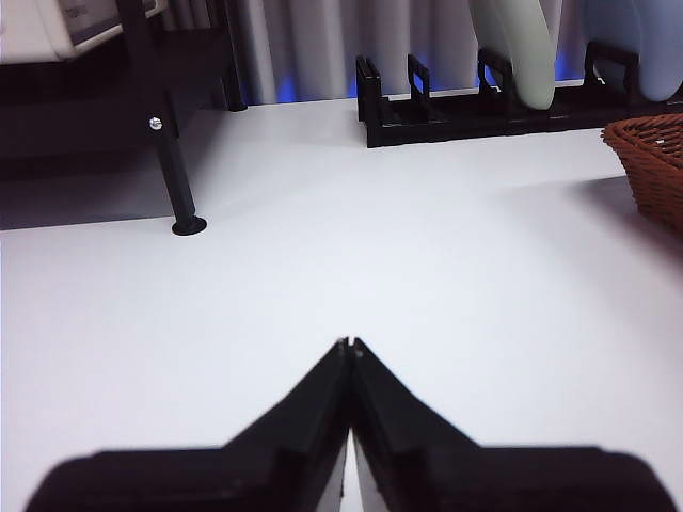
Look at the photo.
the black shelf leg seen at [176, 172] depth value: 38.7 centimeters.
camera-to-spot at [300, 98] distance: 76.2 centimeters.
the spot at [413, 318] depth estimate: 30.6 centimeters.
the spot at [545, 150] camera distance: 52.5 centimeters.
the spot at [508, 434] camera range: 23.3 centimeters.
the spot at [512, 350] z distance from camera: 27.8 centimeters.
